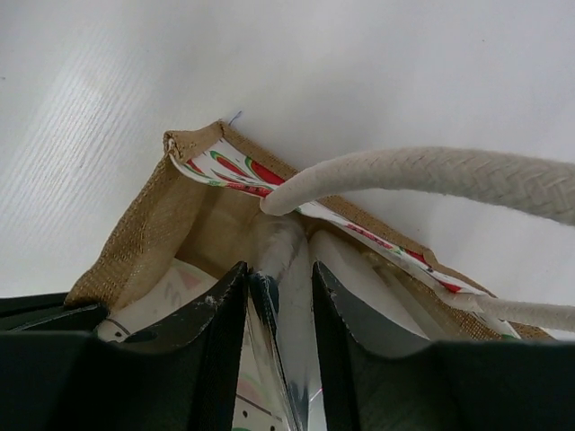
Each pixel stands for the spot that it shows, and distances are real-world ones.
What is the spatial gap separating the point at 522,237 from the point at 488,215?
0.042 m

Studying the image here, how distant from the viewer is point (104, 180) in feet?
0.964

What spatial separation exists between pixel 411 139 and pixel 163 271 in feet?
0.737

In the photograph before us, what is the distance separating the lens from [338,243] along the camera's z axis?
0.292 meters

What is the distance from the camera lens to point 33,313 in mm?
152

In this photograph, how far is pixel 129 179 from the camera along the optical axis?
295 millimetres

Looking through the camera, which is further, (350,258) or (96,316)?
(350,258)

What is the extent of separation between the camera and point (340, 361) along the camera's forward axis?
0.072 meters

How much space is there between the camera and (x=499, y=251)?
12.79 inches

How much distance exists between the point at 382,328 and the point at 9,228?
1.118 ft

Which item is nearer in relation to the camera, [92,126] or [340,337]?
[340,337]

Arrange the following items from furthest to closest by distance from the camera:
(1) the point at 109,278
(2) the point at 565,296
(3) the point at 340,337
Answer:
1. (2) the point at 565,296
2. (1) the point at 109,278
3. (3) the point at 340,337

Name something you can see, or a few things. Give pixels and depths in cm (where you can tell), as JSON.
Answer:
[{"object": "whitish-grey squeeze tube", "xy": [292, 301]}, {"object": "bag", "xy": [145, 233], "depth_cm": 18.0}, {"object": "cream rope handle", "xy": [432, 174]}]

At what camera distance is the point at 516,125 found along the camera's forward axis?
0.987 ft

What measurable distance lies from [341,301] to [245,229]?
21.5cm

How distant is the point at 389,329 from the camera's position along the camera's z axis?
0.080 metres

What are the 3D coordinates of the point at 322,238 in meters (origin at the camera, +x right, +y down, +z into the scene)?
(0.029, 0.017, 0.296)

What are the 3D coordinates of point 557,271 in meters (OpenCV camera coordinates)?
(0.258, 0.051, 0.332)
